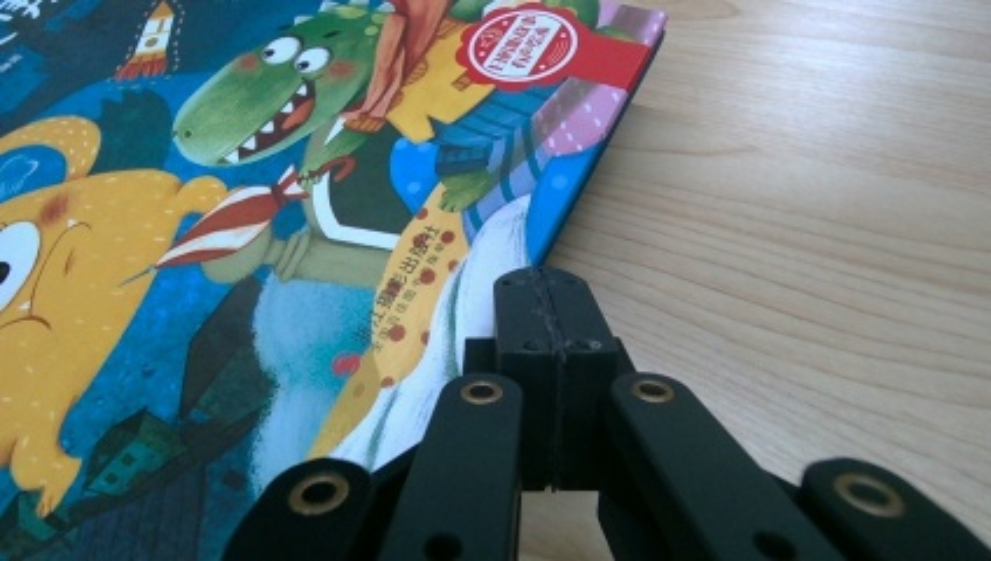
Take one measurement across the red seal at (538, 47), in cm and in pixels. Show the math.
Actual size ≈ 4.8 cm
Opposite edges: (459, 49), (643, 45)
Size in pixels = √((643 − 459)² + (49 − 45)²) = 184 px
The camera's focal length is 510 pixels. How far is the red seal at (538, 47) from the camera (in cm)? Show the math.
Depth = focal length × actual size / size in pixels = 510 × 4.8 / 184 = 13.3 cm
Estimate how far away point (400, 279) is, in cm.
9.4
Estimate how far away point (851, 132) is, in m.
0.150
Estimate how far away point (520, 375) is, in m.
0.074
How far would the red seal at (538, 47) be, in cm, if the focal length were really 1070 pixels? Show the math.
Depth = focal length × actual size / size in pixels = 1070 × 4.8 / 184 = 27.9 cm
